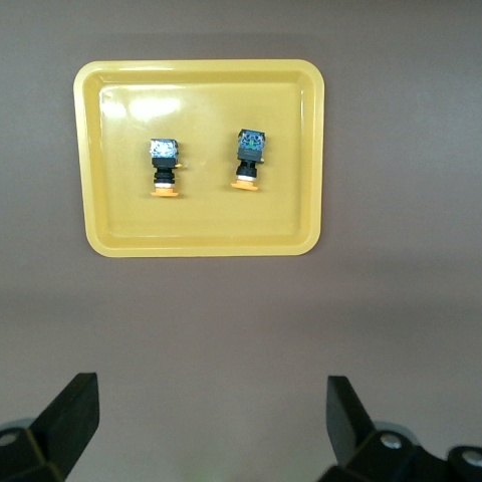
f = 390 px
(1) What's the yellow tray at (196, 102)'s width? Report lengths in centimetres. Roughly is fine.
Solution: 34
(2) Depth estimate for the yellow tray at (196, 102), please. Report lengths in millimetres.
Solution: 547
